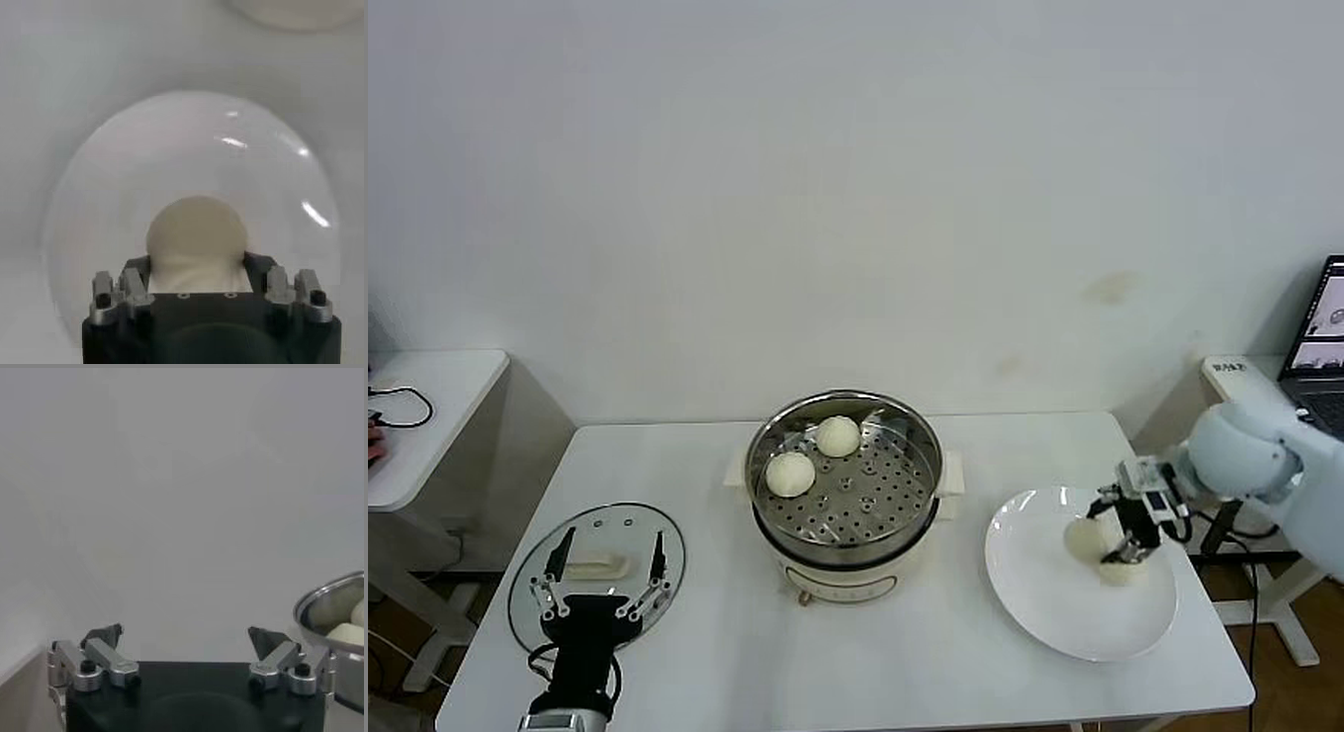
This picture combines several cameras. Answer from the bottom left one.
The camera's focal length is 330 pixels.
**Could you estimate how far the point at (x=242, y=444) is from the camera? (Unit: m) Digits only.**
0.640

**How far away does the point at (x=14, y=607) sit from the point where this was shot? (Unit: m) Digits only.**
0.735

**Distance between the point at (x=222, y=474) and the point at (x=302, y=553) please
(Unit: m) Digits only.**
0.224

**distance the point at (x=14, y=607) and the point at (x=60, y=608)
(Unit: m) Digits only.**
0.111

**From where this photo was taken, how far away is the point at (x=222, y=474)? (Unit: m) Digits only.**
0.652

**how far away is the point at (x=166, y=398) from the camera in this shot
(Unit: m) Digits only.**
0.648

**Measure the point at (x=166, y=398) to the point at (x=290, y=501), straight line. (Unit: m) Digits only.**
0.320

